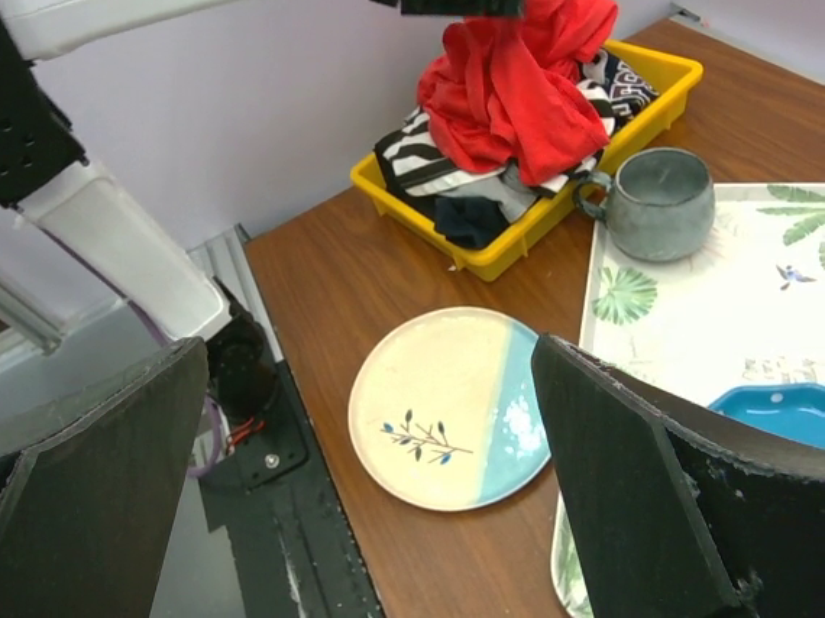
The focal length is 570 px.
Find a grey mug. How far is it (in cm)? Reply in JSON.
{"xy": [656, 212], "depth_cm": 51.4}
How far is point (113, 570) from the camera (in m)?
0.097
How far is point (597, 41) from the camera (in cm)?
61.2
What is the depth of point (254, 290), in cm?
73.4
